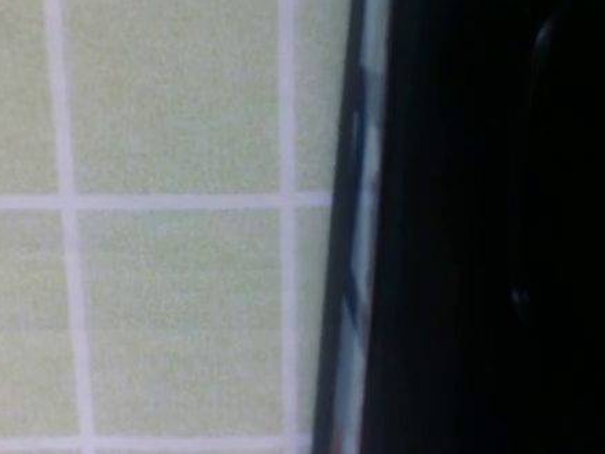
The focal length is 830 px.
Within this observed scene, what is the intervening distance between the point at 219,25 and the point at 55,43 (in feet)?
0.091

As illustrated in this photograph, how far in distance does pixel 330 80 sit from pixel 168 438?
0.074 metres

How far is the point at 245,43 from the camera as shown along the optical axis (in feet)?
0.471

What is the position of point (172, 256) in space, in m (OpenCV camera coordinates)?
(-0.024, 0.005, 0.151)

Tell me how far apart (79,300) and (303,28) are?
0.063 meters

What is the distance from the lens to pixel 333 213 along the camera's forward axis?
0.149 meters

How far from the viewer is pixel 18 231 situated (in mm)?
150

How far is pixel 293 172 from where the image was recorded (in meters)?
0.148

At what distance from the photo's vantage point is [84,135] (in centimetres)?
14.6

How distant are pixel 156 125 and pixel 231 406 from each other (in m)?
0.054

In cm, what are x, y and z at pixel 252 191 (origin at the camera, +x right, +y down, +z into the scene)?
(-0.9, -0.6, 14.8)

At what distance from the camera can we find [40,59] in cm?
14.3

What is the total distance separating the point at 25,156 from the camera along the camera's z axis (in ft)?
0.481

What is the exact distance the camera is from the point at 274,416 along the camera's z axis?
158 mm

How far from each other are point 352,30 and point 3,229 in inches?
2.78

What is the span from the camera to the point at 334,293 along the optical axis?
15.1cm

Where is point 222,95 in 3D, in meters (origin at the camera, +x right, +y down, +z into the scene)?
(-0.014, -0.023, 0.145)
